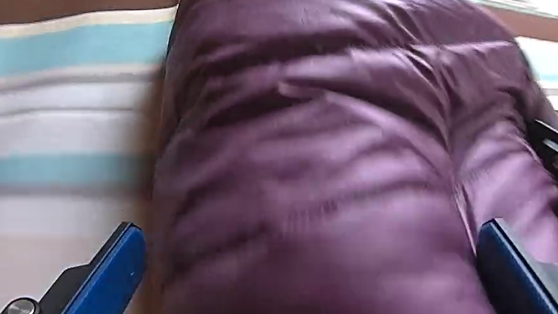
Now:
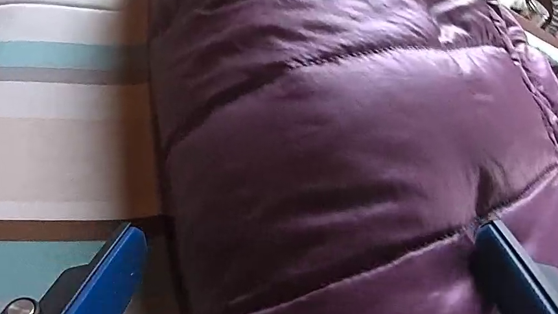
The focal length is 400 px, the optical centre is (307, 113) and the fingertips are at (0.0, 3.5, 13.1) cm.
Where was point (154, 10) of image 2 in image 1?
[167, 113]
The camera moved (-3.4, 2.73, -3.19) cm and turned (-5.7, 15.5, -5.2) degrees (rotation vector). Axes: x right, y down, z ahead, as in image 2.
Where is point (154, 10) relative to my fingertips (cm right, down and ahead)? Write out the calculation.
In image 1: (167, 113)
Lens distortion: significant, but it mostly cancels in the depth
Without the rotation = (167, 113) rotated by (5.7, -15.5, 5.2) degrees = (30, 50)
Disparity in x = 30 - 154 = -124 px
Pixels from centre = 30 - 307 = -277 px
Depth = (focal length · move right - pixels from centre · move ahead) / disparity = (400 · (-3.4) - (-277) · (-3.19)) / (-124) = (-1360 - 883.63) / (-124) = -2243.63 / (-124) = 18.1 cm
Right of the camera ≈ -7.5 cm
Down from the camera ≈ -5.1 cm
Offset = (right, down, depth) - fingertips = (-7.5, -5.1, 18.1) - (0.0, 3.5, 13.1) = (-7.5, -8.6, 5.0) cm
Is that point where the fingertips would close? no
